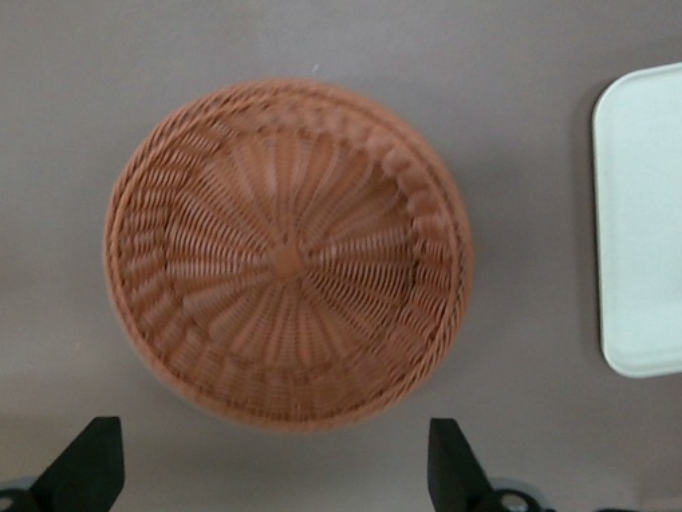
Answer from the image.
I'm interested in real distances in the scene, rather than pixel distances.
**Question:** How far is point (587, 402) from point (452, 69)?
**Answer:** ~33.6 cm

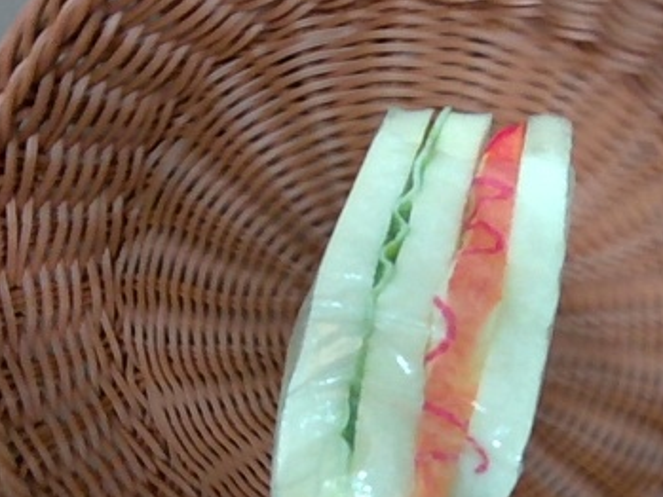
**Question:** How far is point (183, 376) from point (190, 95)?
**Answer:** ~10.1 cm

